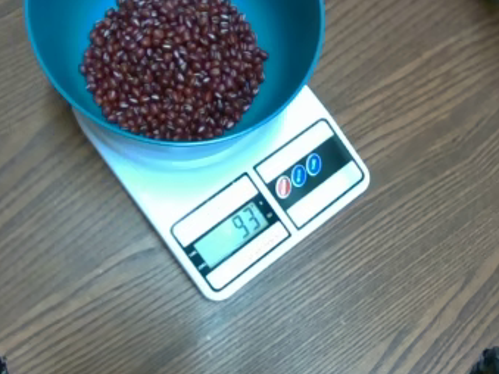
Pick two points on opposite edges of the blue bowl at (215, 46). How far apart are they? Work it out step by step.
True size ~ 15.8 cm
Endpoints: (33, 46), (321, 46)
Apparent size = 321 - 33 = 288 px
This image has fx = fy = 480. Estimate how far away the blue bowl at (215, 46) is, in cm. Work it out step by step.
Depth = focal length * true size / apparent size = 480 * 15.8 / 288 = 26.3 cm
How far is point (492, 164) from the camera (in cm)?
38.8
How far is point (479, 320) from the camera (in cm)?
36.1
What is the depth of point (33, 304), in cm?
31.9
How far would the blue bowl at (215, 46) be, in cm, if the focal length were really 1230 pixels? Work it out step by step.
Depth = focal length * true size / apparent size = 1230 * 15.8 / 288 = 67.5 cm
